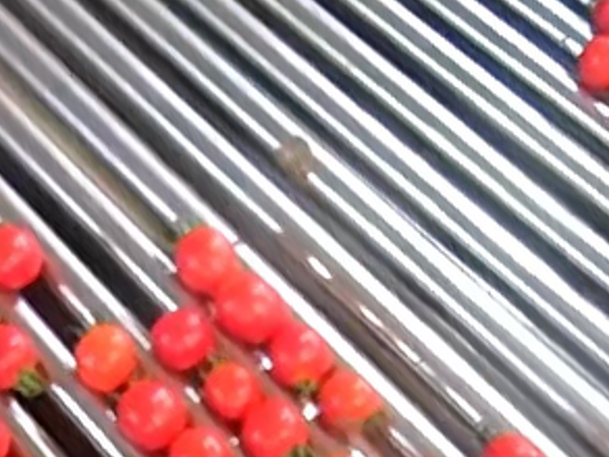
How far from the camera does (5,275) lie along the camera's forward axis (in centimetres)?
52.8

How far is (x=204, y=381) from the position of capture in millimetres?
504

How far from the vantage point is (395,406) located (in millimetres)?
507

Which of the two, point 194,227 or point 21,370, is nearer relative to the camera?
point 21,370

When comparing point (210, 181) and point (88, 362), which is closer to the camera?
point (88, 362)

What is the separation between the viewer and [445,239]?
554mm

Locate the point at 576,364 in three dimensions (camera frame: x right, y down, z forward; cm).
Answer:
(12.0, 6.0, 51.5)

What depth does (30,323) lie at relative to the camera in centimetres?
53.0

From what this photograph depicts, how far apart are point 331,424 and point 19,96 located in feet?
0.804

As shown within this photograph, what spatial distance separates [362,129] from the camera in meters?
0.587

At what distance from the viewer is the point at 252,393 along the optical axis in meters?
0.494

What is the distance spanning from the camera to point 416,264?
1.798 ft

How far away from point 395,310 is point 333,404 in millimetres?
64

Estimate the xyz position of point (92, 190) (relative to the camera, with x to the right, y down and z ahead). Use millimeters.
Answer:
(-103, -19, 575)

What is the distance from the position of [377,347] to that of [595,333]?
0.321ft

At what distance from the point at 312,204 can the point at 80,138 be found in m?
0.124

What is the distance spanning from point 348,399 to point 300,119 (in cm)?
16.3

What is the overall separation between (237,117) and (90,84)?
81 millimetres

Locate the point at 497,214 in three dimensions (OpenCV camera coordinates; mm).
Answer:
(92, -6, 560)

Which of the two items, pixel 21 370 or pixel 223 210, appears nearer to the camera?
pixel 21 370

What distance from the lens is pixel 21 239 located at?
1.747 feet
